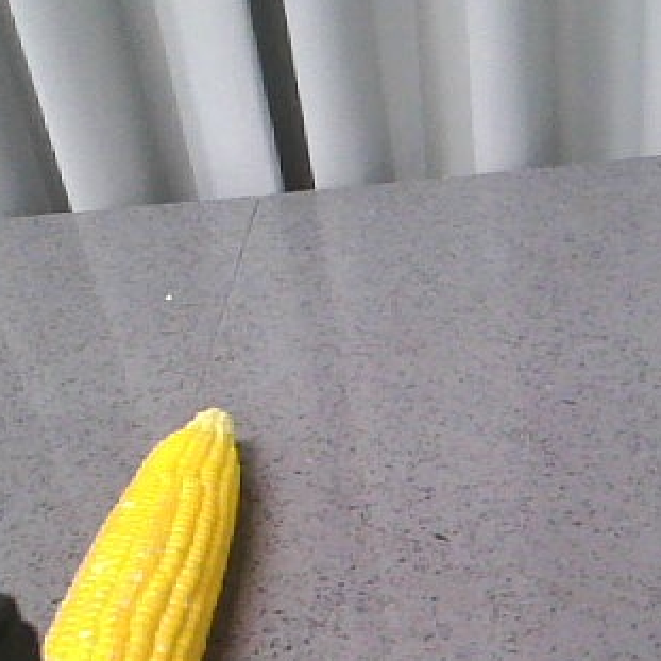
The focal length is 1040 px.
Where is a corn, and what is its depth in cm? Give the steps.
Position in the image: (145, 602)
Edges: (75, 576), (213, 619)
Apparent size = √((213 − 75)² + (619 − 576)²) = 145 px
True size ≈ 5.0 cm
Depth = focal length × true size / apparent size = 1040 × 5.0 / 145 = 35.9 cm
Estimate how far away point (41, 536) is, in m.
0.452
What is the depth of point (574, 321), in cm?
54.3
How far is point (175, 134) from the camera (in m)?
0.753
